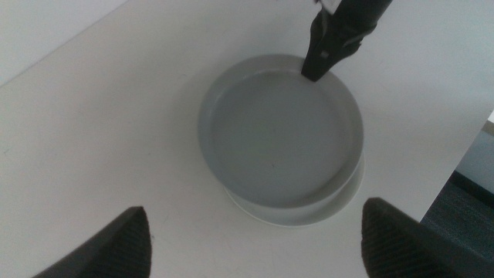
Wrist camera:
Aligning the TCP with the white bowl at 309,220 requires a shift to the right.
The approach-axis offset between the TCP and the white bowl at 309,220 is 25 cm.
